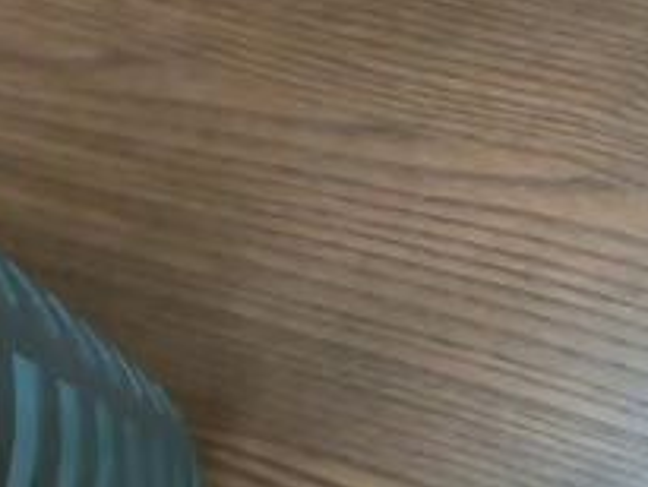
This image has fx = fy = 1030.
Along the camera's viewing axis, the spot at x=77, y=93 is 411 mm out.
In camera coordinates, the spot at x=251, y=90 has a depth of 398 mm.
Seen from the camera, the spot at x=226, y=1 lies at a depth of 410 mm.
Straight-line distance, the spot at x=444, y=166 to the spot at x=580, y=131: 50 mm.
